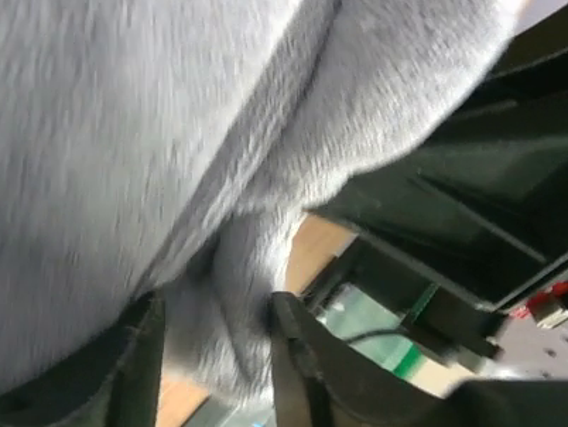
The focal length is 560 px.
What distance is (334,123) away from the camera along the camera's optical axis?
0.128 metres

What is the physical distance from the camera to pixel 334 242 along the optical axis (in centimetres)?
45.1

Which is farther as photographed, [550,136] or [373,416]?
[550,136]

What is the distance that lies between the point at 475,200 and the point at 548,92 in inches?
1.41

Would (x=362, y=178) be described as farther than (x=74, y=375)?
Yes

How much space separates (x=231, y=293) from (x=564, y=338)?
1.371 feet

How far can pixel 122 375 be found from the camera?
8.5 centimetres

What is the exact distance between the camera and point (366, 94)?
125mm

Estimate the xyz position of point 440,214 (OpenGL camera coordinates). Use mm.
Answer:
(46, 0, -170)

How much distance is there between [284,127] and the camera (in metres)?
0.134

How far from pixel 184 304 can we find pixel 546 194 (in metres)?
0.108

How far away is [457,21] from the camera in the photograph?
0.121 m

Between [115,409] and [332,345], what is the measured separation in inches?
1.54

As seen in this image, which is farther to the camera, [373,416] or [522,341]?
[522,341]

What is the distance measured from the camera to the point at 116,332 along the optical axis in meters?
0.102

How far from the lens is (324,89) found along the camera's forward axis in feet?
0.418

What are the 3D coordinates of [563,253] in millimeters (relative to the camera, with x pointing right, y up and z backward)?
(78, -11, -162)

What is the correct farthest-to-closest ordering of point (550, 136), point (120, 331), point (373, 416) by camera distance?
point (550, 136), point (120, 331), point (373, 416)

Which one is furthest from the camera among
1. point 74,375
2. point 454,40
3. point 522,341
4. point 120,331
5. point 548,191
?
point 522,341

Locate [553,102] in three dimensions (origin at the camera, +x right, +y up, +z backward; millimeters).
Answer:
(68, 28, -147)

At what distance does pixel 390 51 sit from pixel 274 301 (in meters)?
0.062

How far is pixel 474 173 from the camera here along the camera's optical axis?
15.9 cm
